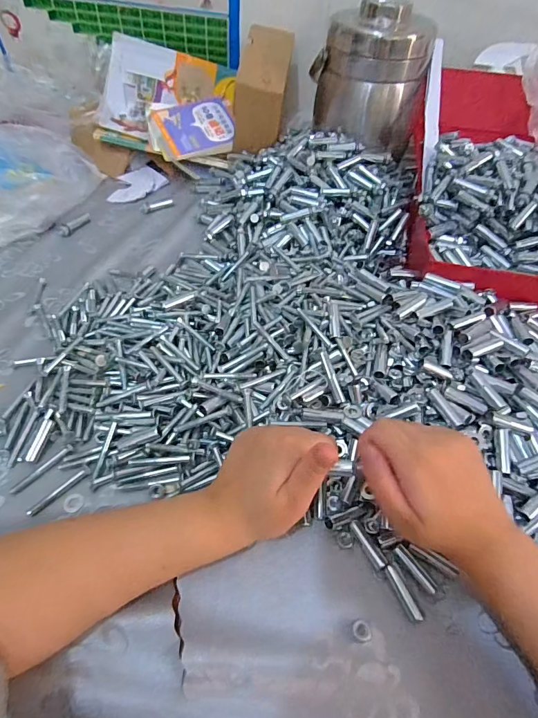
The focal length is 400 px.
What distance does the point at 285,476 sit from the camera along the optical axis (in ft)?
0.884

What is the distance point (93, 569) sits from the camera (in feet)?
0.808

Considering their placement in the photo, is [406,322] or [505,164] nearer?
[406,322]

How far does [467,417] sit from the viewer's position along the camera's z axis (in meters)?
0.352

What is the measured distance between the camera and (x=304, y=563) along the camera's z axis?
1.029 feet

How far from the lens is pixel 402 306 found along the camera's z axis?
0.417 m

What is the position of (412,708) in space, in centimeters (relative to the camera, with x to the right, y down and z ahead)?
(9.3, 22.7, 25.9)

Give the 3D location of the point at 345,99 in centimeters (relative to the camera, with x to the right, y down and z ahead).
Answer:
(11.4, -38.7, 59.5)

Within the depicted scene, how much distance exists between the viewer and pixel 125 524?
265 mm

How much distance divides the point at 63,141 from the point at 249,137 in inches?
11.60

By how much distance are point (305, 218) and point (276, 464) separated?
378mm

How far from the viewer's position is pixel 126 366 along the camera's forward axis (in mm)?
409

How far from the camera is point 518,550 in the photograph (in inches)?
10.02

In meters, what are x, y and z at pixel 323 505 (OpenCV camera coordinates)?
(0.046, 0.122, 0.332)

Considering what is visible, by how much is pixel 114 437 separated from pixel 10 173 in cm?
53.5

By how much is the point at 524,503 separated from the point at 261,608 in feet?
0.769

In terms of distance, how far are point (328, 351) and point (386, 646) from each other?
241 mm

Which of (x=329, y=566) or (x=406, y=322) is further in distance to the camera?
(x=406, y=322)

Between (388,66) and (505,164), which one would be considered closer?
(505,164)

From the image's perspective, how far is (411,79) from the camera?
569 millimetres

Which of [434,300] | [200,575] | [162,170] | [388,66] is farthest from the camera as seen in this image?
[162,170]

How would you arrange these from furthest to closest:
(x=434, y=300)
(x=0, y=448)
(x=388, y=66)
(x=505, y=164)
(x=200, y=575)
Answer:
(x=388, y=66)
(x=505, y=164)
(x=434, y=300)
(x=0, y=448)
(x=200, y=575)

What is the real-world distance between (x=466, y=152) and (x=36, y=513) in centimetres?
63.9
